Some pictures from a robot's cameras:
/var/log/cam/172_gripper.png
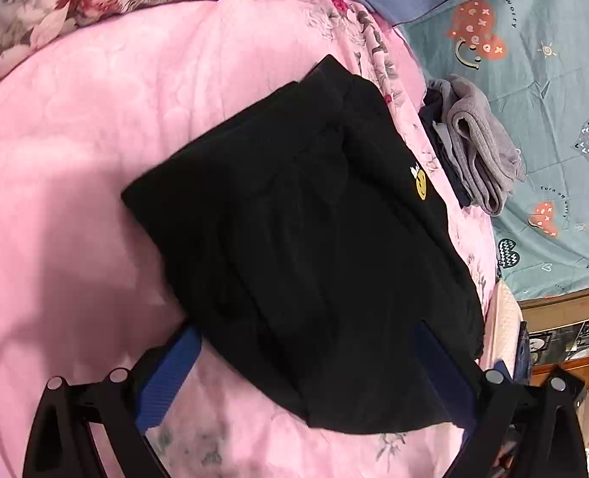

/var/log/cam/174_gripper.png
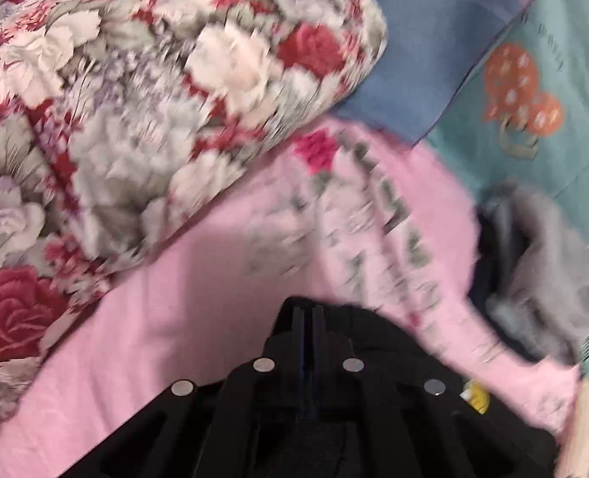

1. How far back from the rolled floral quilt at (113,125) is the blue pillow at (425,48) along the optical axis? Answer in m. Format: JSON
{"value_m": 0.147}
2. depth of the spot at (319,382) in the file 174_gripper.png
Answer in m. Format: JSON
{"value_m": 0.071}
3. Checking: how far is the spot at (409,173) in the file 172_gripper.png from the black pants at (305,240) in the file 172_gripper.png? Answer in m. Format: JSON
{"value_m": 0.191}
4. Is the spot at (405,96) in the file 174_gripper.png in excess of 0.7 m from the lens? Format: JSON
{"value": false}
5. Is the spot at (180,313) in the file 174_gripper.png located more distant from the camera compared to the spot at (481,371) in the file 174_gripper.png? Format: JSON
{"value": false}
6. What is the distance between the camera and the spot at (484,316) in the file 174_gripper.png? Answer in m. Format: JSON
{"value_m": 0.242}
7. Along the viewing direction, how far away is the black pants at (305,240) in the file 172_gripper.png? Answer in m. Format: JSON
{"value_m": 0.160}
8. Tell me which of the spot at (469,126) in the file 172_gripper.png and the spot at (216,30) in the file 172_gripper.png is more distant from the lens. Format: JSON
{"value": "spot at (469,126) in the file 172_gripper.png"}
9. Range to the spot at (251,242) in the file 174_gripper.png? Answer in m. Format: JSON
{"value_m": 0.208}
